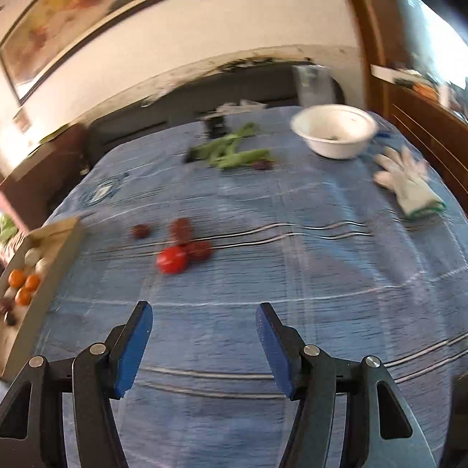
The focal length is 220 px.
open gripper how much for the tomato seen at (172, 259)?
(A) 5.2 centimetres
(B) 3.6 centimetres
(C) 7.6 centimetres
B
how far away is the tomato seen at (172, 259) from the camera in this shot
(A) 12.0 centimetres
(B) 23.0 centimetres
B
